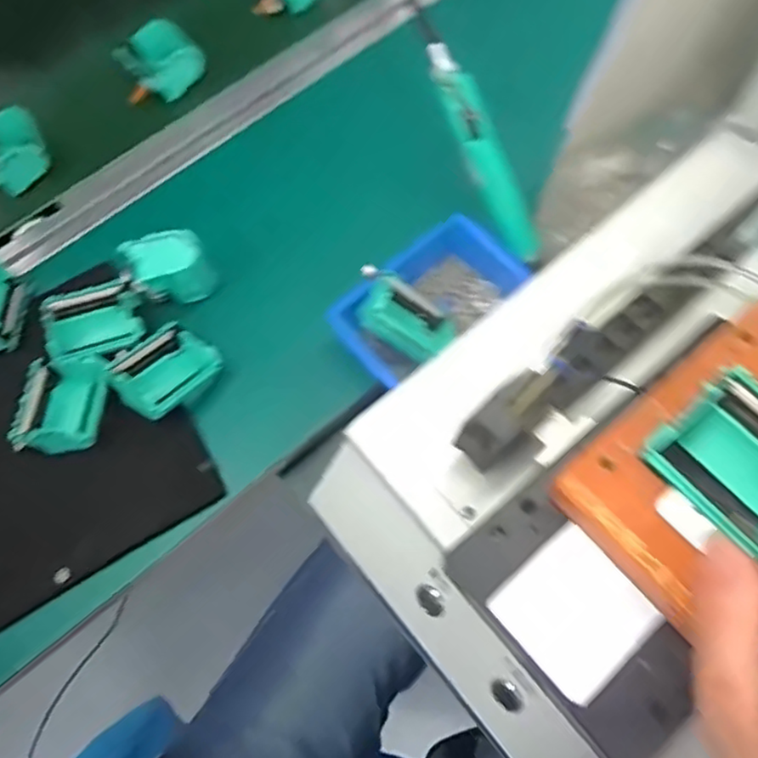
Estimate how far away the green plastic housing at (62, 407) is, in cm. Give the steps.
Edge pixels: (18, 403), (106, 403)
True span ≈ 7.0 cm
Apparent span = 106 - 18 = 88 px
Focal length ≈ 650 px
Depth = focal length × true span / apparent span = 650 × 7.0 / 88 = 51.7 cm
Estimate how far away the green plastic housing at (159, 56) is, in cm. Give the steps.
Edge pixels: (130, 102), (197, 45)
True span ≈ 9.0 cm
Apparent span = √((197 - 130)² + (102 - 45)²) = 88 px
Depth = focal length × true span / apparent span = 650 × 9.0 / 88 = 66.5 cm
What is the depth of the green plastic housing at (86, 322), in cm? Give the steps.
Edge pixels: (42, 327), (141, 300)
True span ≈ 8.4 cm
Apparent span = √((141 - 42)² + (327 - 300)²) = 103 px
Depth = focal length × true span / apparent span = 650 × 8.4 / 103 = 53.0 cm
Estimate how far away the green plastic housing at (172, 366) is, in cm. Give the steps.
Edge pixels: (124, 403), (213, 346)
True span ≈ 8.5 cm
Apparent span = √((213 - 124)² + (403 - 346)²) = 106 px
Depth = focal length × true span / apparent span = 650 × 8.5 / 106 = 52.1 cm
